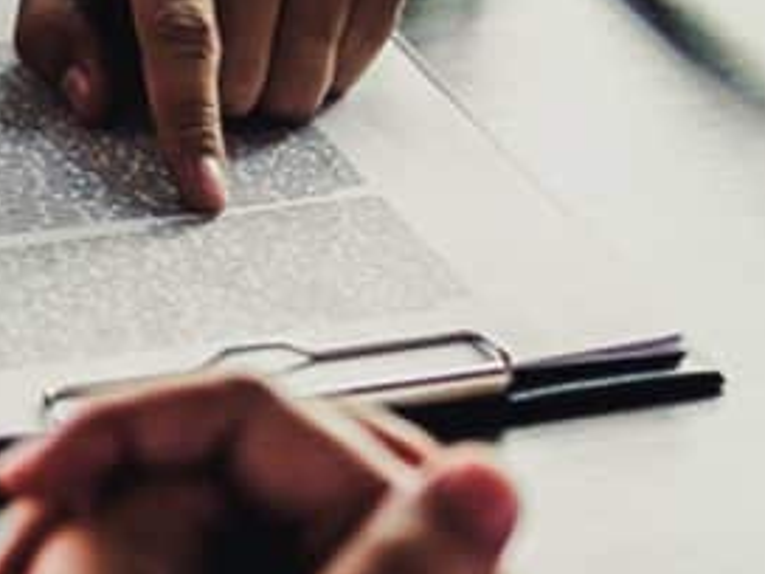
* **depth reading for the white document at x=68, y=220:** 964 millimetres
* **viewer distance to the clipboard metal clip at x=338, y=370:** 911 millimetres
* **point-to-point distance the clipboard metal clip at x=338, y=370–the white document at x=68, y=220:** 85 millimetres
